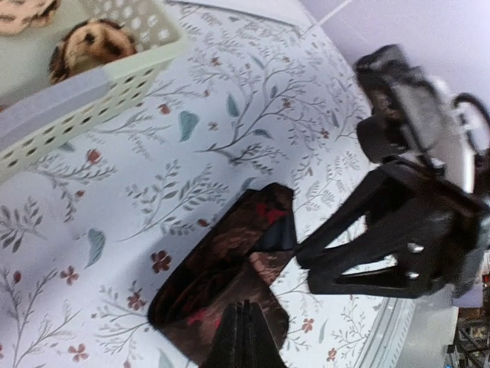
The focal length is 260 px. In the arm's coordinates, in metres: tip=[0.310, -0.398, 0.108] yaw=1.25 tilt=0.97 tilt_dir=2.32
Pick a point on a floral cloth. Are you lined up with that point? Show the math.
Floral cloth: at (261, 106)
Where the gripper would land, going straight down: (166, 294)
Gap right in the picture ≈ 0.095 m
Gap up in the picture ≈ 0.200 m
Picture right, in the arm's axes = (cos(yaw), sin(yaw)) = (cos(1.25), sin(1.25)) = (0.315, 0.949)
Picture up, in the arm's axes = (-sin(yaw), cos(yaw)) = (-0.949, 0.315)
Move = gap right × picture right + gap up × picture up = 0.095 × (0.315, 0.949) + 0.200 × (-0.949, 0.315) = (-0.160, 0.153) m
Goal = tip + move = (0.310, -0.398) + (-0.160, 0.153) = (0.150, -0.245) m
Distance to move = √((-0.160)² + 0.153²) = 0.221 m
Lined up (within 0.02 m)? 0.221 ≥ 0.02, so no
